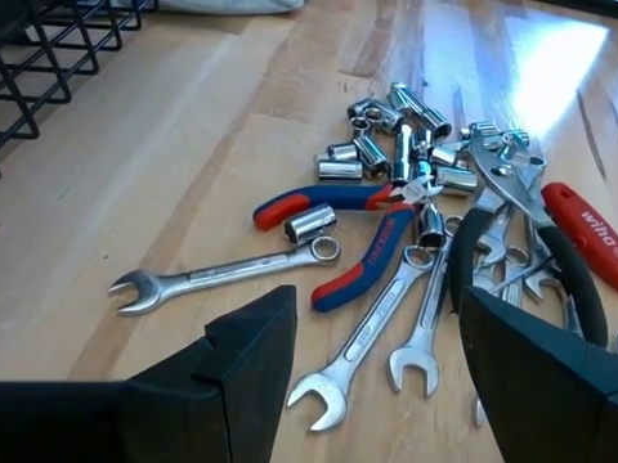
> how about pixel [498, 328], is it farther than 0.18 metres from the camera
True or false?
false
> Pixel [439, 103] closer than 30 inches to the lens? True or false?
true
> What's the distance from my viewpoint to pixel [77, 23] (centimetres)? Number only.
29.7
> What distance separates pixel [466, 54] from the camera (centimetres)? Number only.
41.2
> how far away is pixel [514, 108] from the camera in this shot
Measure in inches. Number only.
13.9
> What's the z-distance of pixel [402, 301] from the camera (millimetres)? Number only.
208
